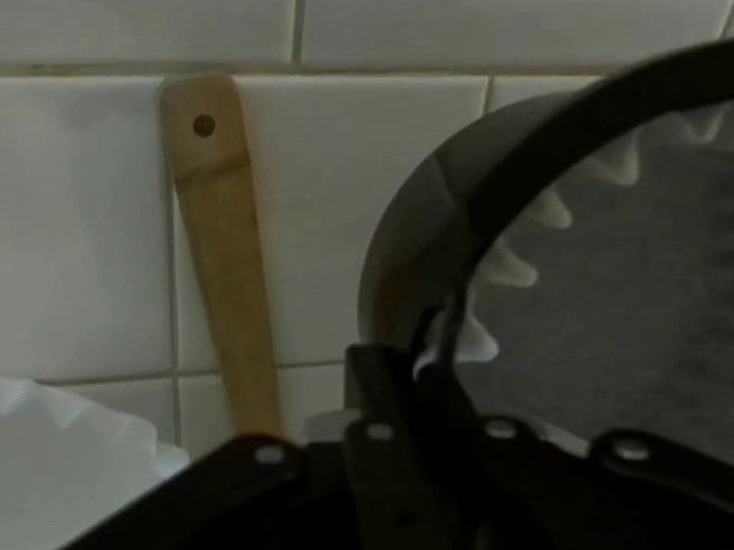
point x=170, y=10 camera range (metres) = 0.243
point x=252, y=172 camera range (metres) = 0.273
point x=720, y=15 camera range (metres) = 0.304
